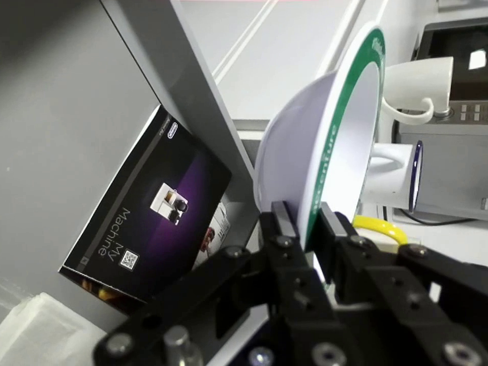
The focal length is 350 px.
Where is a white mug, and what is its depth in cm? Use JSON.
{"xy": [417, 88], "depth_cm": 47.3}
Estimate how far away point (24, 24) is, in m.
0.29
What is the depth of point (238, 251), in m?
0.12
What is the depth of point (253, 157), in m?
0.50
